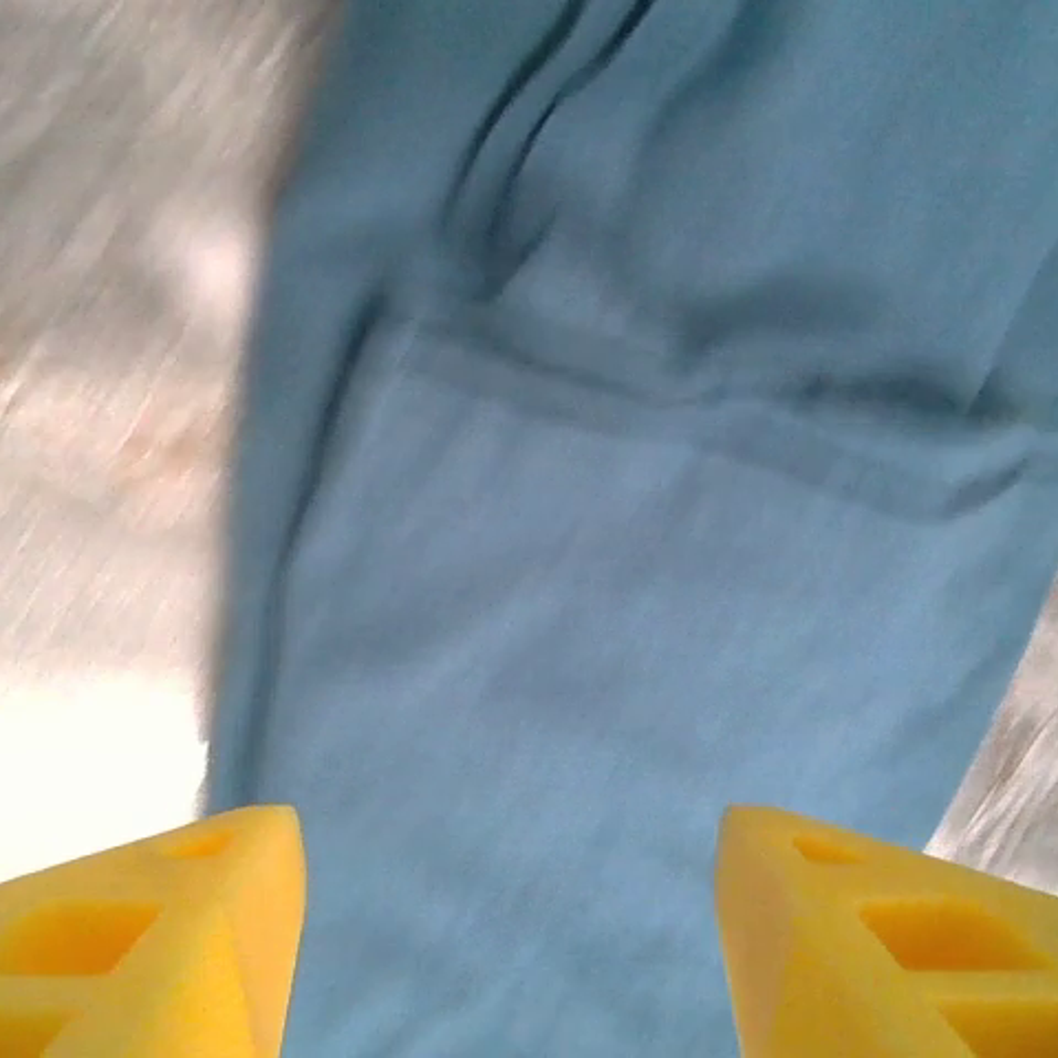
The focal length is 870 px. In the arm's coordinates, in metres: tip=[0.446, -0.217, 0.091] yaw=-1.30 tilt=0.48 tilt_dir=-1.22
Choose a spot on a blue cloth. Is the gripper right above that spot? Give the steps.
Blue cloth: pixel (697, 331)
Spot straight below the gripper: (326, 595)
Offset right in the image ≈ 0.075 m
Offset up in the image ≈ 0.038 m
Image right, in the arm's axes = (cos(yaw), sin(yaw)) = (cos(-1.30), sin(-1.30)) = (0.267, -0.964)
Image up, in the arm's axes = (-sin(yaw), cos(yaw)) = (0.964, 0.267)
Move = offset right × image right + offset up × image up = 0.075 × (0.267, -0.964) + 0.038 × (0.964, 0.267) = (0.057, -0.062) m
New position = tip + move = (0.446, -0.217) + (0.057, -0.062) = (0.503, -0.279) m
Distance to move = √(0.057² + (-0.062)²) = 0.084 m
Lined up (within 0.02 m)? 0.084 ≥ 0.02, so no
